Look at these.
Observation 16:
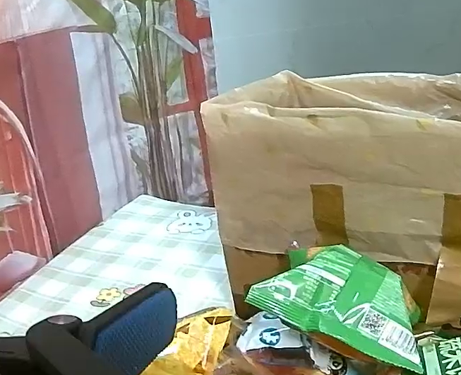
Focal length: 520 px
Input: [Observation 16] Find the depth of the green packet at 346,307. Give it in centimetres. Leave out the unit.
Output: 34.6
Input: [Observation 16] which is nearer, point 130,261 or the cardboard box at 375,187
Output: cardboard box at 375,187
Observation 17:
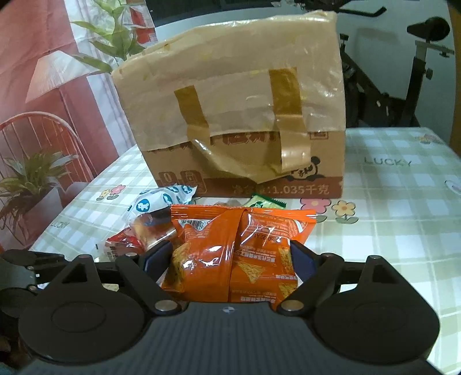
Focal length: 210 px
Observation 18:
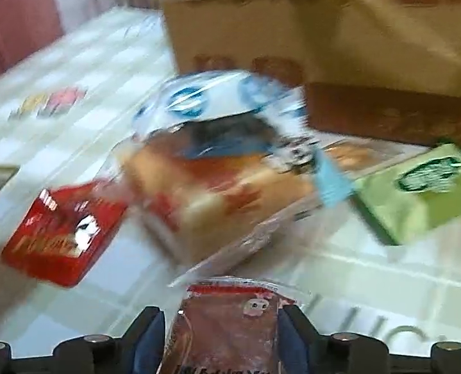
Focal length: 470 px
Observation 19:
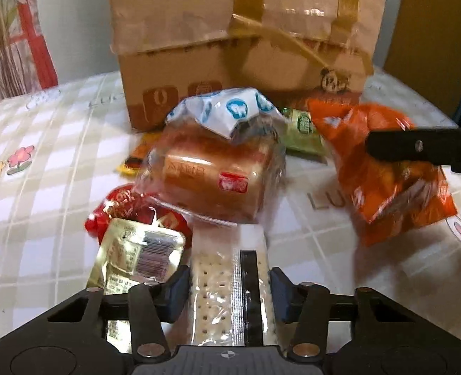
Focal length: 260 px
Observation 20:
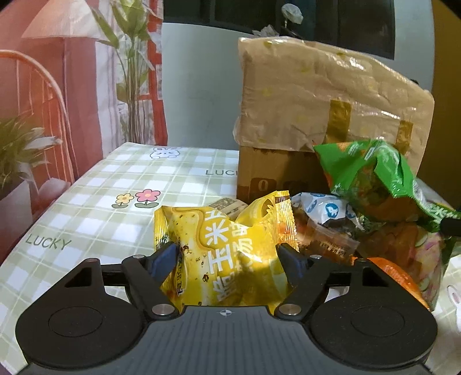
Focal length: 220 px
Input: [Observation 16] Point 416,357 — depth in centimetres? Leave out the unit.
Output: 32.6
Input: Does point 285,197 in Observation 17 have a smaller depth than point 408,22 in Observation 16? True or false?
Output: True.
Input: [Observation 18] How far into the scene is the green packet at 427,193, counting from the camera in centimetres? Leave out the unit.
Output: 21.6
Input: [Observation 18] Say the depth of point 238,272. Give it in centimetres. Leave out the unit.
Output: 22.2
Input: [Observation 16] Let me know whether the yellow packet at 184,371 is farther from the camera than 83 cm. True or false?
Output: False.
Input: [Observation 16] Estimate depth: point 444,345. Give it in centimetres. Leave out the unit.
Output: 34.1
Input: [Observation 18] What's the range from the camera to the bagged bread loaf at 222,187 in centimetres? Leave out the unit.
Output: 20.8
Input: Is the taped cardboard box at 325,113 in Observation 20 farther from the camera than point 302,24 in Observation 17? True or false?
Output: True.
